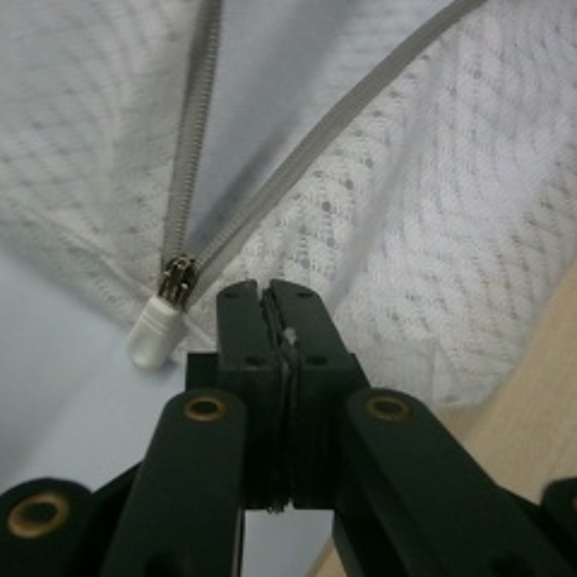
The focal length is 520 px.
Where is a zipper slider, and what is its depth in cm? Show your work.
Pixel: (159, 330)
Edge pixels: (141, 365), (194, 260)
Apparent size = √((194 - 141)² + (365 - 260)²) = 118 px
Real size ≈ 2.8 cm
Depth = focal length × real size / apparent size = 520 × 2.8 / 118 = 12.3 cm
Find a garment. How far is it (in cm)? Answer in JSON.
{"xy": [18, 97], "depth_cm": 13.5}
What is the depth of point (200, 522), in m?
0.05
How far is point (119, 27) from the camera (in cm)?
13.8
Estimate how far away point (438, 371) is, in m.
0.11
